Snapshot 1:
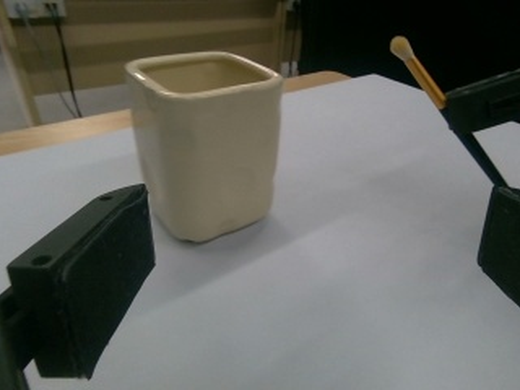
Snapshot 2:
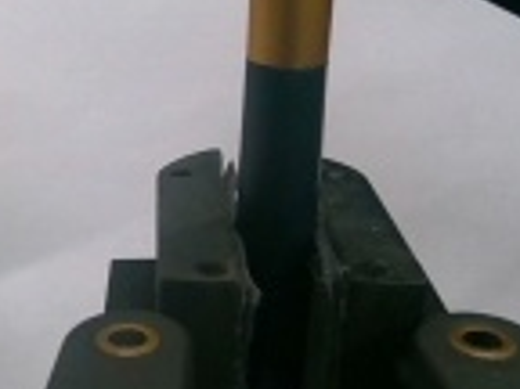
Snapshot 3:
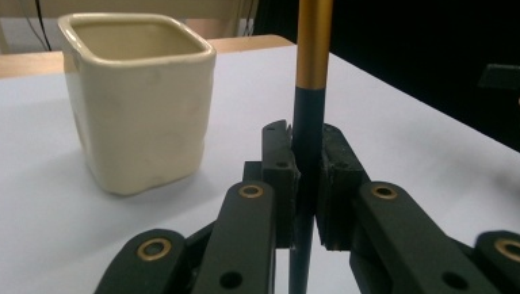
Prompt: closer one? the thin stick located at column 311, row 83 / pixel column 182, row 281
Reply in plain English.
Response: Of the thin stick located at column 311, row 83 and pixel column 182, row 281, nearest the camera position is pixel column 182, row 281.

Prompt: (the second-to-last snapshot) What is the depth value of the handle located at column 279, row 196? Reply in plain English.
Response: The handle located at column 279, row 196 lies at roughly 8.8 centimetres from the camera.

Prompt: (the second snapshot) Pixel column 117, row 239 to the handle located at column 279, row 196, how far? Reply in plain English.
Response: distance from pixel column 117, row 239 to the handle located at column 279, row 196 is roughly 17.5 centimetres

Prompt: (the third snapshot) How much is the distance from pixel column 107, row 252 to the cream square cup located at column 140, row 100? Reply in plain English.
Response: A straight line from pixel column 107, row 252 to the cream square cup located at column 140, row 100 would be 10.0 centimetres long.

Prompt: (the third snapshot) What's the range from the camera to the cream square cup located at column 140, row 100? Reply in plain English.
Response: The cream square cup located at column 140, row 100 has a depth from the camera of 17.2 centimetres.

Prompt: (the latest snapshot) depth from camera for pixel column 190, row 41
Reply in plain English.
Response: Seen from the camera, pixel column 190, row 41 lies at a depth of 21.5 centimetres.

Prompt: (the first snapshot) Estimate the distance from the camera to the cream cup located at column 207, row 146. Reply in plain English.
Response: Measured from the camera, the cream cup located at column 207, row 146 is 20.3 centimetres away.

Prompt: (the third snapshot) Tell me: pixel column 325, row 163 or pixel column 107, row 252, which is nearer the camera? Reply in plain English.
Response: For pixel column 325, row 163 versus pixel column 107, row 252, closer to the camera is pixel column 325, row 163.

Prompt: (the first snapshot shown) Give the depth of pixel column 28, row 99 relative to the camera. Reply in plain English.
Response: The camera is separated from pixel column 28, row 99 by 140.6 centimetres.

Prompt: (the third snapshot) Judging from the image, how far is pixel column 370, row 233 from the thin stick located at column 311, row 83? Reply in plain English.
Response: As the crow flies, pixel column 370, row 233 to the thin stick located at column 311, row 83 is 4.2 centimetres.

